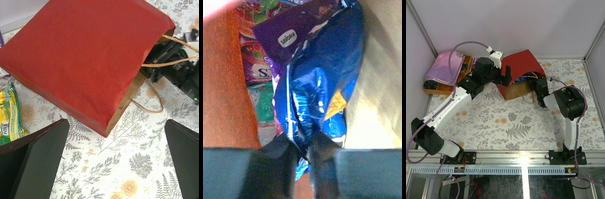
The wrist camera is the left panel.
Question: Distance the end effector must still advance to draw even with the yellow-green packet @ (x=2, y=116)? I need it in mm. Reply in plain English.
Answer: Projected onto the approach axis, the distance from the fingertips to the yellow-green packet @ (x=2, y=116) comes to 125 mm.

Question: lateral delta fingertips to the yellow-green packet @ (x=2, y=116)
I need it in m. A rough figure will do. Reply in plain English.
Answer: The lateral move that lines the hand up with the yellow-green packet @ (x=2, y=116) is 0.26 m left.

